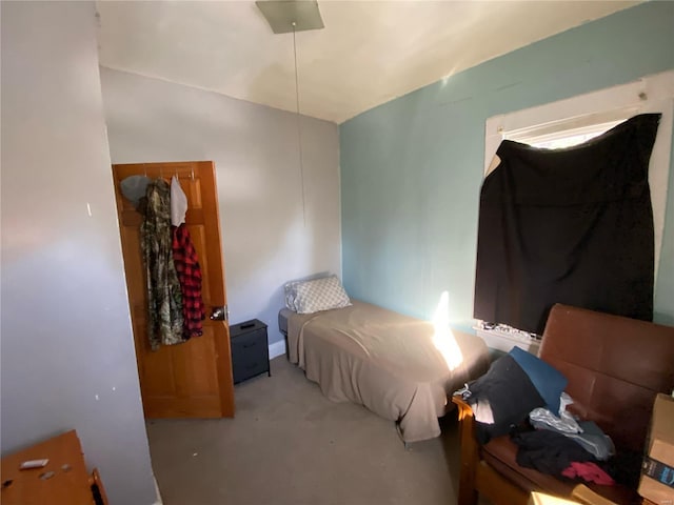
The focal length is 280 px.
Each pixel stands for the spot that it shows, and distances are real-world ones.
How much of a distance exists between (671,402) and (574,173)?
1306 mm

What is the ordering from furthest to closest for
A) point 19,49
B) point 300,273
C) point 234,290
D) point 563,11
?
1. point 300,273
2. point 234,290
3. point 563,11
4. point 19,49

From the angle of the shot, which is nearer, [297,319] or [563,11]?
[563,11]

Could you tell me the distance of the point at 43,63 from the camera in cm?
105

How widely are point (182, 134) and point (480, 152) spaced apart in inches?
97.0

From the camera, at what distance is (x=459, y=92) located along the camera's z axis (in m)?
2.32

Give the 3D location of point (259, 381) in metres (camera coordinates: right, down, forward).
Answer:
(-0.73, 1.22, 2.70)

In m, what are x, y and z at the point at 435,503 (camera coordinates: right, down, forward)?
(0.53, 1.36, 1.54)

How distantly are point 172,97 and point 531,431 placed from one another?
328 cm

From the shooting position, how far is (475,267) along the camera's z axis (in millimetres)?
2350

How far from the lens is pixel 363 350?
218 cm

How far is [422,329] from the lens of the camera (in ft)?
8.25

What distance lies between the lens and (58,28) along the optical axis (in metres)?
1.07

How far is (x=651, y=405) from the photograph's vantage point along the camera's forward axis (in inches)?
51.9

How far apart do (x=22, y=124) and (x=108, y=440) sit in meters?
1.34

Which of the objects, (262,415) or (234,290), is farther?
(234,290)

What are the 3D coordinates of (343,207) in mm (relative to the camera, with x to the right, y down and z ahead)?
(85, -556, 3535)

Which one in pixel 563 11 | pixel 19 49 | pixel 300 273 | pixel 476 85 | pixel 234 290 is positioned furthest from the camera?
pixel 300 273

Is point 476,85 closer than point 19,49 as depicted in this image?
No

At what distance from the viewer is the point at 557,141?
6.34 ft

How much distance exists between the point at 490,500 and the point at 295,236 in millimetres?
2599

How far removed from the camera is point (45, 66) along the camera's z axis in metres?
1.06

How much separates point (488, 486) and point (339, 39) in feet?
8.67
